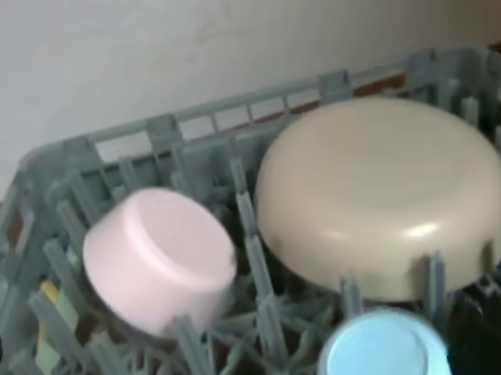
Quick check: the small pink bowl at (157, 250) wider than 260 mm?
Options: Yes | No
No
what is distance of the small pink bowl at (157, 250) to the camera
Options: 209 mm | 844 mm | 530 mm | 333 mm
333 mm
